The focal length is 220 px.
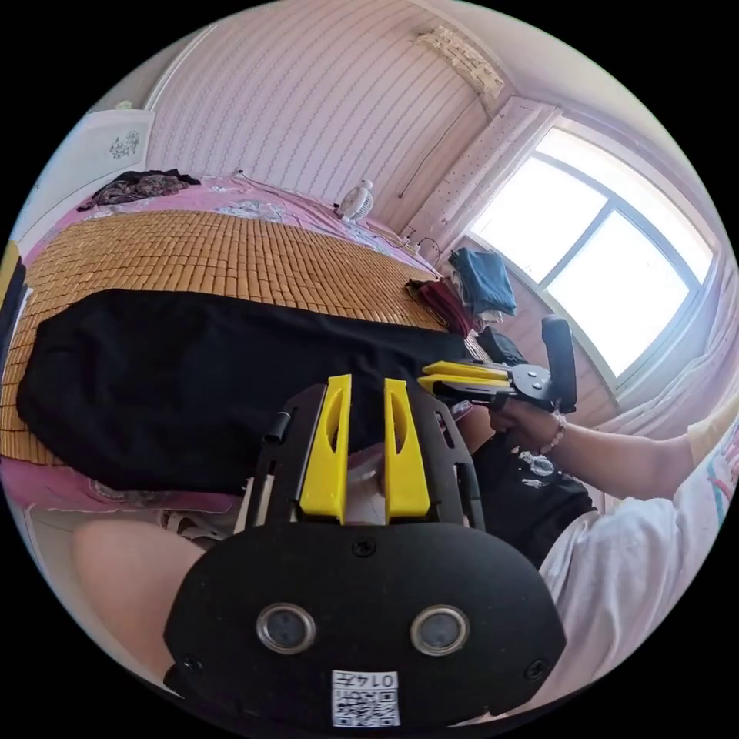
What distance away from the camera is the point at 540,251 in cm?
143.1

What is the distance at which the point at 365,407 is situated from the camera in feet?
1.146

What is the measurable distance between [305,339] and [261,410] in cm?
15.5

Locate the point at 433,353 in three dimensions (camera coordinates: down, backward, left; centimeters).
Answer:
(-6.2, -57.4, -16.9)

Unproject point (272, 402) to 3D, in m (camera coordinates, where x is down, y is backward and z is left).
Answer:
(0.035, -0.269, 0.131)

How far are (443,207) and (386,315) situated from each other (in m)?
2.102

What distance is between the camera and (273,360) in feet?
0.999

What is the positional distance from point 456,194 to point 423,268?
126.7 cm

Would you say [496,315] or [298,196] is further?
[298,196]

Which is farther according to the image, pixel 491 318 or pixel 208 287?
pixel 491 318

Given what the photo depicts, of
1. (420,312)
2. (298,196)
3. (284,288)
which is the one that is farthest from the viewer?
(298,196)

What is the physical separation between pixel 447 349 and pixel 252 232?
75.3 cm

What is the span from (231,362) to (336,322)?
0.789 feet

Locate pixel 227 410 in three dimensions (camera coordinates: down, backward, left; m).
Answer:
(0.041, -0.226, 0.174)

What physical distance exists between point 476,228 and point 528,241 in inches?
21.82

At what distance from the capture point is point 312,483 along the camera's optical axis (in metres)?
0.066

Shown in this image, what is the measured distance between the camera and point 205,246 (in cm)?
40.4

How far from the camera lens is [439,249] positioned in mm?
1855

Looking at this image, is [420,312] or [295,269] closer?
[295,269]

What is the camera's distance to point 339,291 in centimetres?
58.2

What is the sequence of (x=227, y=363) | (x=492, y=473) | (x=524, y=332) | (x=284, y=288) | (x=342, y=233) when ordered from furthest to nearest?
(x=524, y=332) > (x=342, y=233) > (x=284, y=288) > (x=492, y=473) > (x=227, y=363)

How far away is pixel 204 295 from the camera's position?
28.3 centimetres

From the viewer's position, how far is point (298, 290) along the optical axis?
0.484 metres
